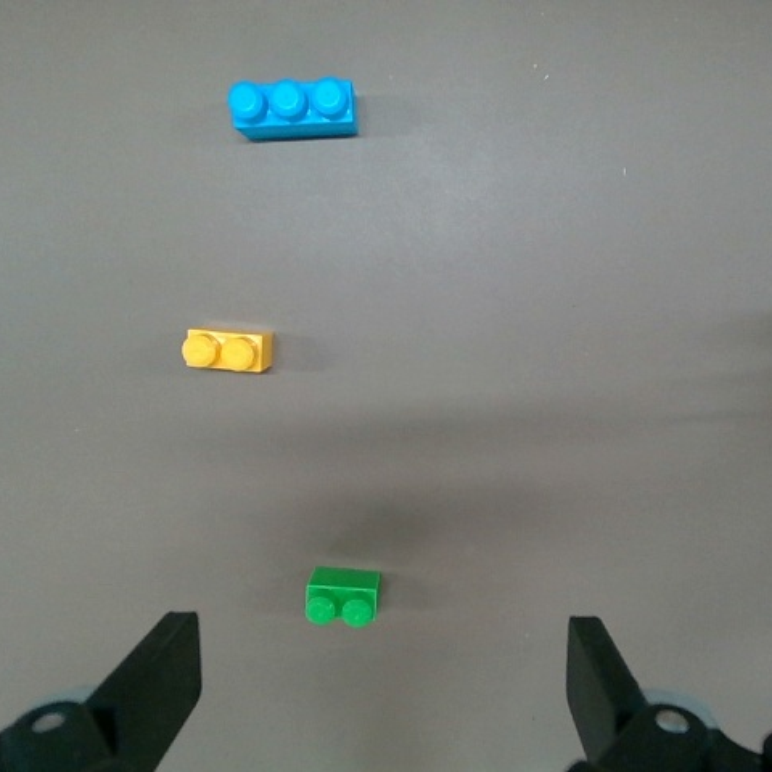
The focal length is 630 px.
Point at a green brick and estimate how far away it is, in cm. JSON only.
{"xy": [344, 594], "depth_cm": 55.9}
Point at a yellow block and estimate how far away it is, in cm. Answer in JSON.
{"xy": [216, 349], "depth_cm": 50.9}
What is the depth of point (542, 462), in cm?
57.0
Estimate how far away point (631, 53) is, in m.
0.512
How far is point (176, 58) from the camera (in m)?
0.510
